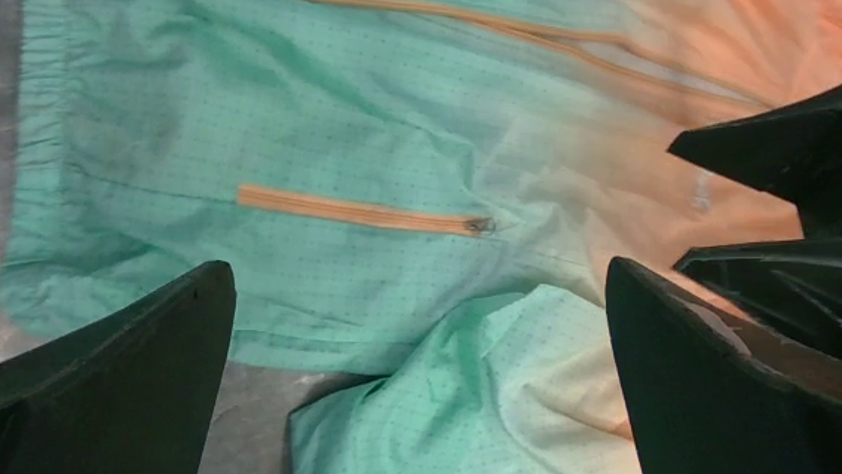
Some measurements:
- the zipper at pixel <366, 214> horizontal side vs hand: left
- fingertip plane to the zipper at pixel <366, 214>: 14.3 centimetres
